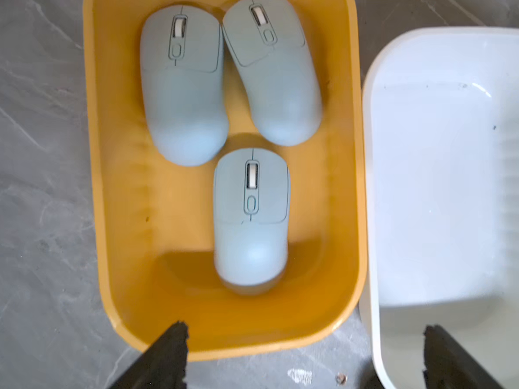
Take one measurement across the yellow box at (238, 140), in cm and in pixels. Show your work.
Actual span: about 16.5 cm
Opposite edges: (90, 148), (363, 135)
Span in pixels = sqrt((363 - 90)^2 + (148 - 135)^2) = 273 px
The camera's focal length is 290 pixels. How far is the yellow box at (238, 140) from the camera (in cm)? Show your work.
Depth = focal length * actual span / span in pixels = 290 * 16.5 / 273 = 17.5 cm
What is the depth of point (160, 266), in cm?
23.3
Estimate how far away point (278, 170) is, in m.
0.227
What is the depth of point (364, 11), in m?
0.255
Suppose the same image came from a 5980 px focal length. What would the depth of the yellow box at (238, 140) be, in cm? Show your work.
Depth = focal length * actual span / span in pixels = 5980 * 16.5 / 273 = 361.4 cm
